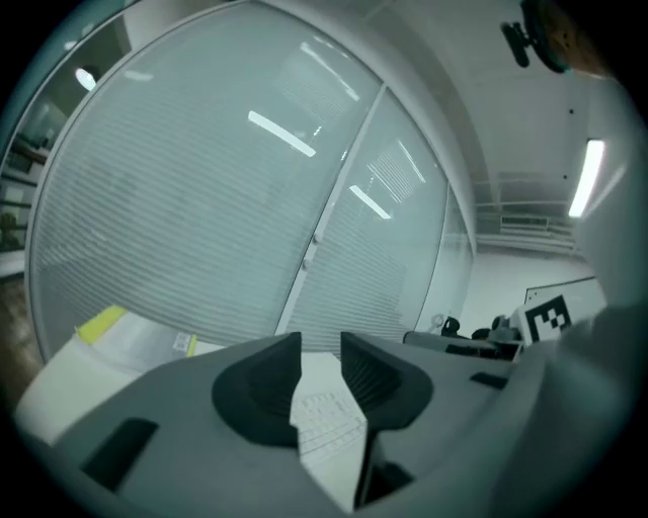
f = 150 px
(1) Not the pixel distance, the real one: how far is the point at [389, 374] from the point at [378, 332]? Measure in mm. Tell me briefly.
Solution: Somewhere around 730 mm.
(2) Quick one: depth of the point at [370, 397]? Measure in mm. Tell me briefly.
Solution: About 65 mm.
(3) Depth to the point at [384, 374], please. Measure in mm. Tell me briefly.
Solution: 56 mm, roughly.
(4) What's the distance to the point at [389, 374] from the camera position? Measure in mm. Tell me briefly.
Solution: Close to 53 mm.
